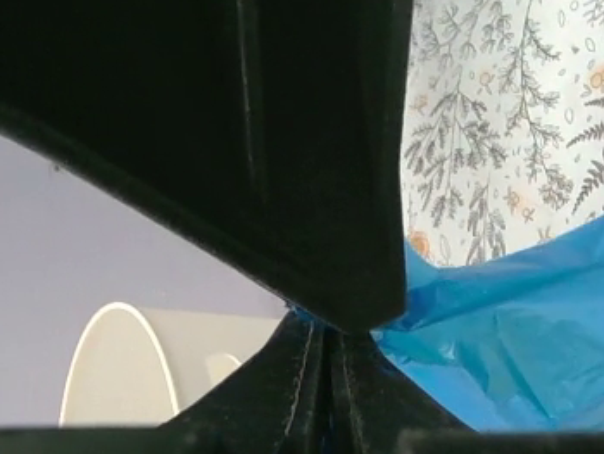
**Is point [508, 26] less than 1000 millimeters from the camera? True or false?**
true

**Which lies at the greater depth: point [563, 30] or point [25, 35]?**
point [563, 30]

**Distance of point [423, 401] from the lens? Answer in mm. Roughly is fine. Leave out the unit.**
87

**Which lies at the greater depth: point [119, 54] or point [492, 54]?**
point [492, 54]

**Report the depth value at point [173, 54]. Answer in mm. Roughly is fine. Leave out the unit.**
86

